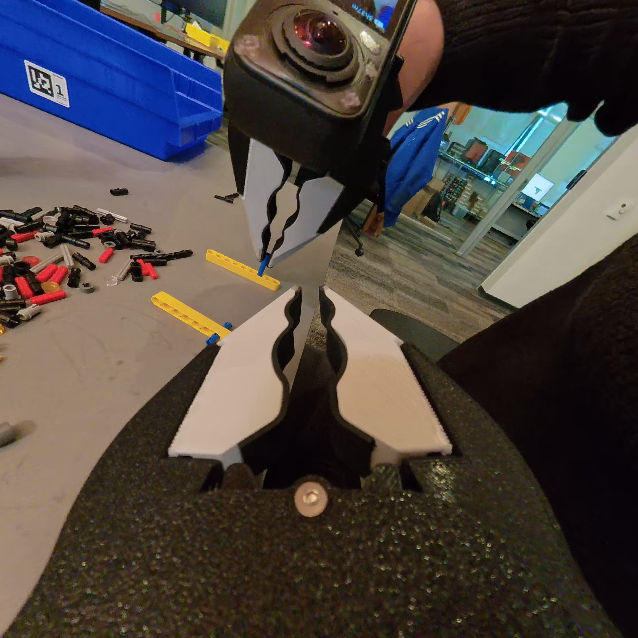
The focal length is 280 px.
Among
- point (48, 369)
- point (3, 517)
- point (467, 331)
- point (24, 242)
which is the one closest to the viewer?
point (3, 517)

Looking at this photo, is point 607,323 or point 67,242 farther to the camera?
point 67,242

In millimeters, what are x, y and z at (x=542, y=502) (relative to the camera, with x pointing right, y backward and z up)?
(44, -57, -36)

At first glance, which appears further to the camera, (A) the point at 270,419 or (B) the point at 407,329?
(B) the point at 407,329

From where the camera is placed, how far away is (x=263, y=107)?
0.260 ft

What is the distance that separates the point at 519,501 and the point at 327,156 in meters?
0.099

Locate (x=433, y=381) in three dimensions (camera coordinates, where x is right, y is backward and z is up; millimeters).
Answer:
(33, -82, -18)

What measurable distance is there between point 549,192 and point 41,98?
5197 mm

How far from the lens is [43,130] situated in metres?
0.304

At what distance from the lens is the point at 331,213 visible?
19.4cm

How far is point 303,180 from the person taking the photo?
7.11 inches

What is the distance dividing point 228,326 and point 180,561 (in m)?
0.165

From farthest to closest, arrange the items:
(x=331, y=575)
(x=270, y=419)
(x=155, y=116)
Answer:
(x=155, y=116) > (x=270, y=419) > (x=331, y=575)

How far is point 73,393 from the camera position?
134mm

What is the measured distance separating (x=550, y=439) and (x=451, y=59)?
0.806ft

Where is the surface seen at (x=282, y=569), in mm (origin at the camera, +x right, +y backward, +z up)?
(-6, -43, -38)

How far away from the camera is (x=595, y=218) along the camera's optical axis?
2.279 m

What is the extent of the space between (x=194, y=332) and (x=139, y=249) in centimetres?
9.9

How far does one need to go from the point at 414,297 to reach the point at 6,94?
2.150 meters

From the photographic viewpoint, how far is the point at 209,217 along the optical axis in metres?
0.315

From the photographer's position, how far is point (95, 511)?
0.053 meters

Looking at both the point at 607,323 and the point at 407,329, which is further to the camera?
the point at 407,329

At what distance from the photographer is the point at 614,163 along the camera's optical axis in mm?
2097
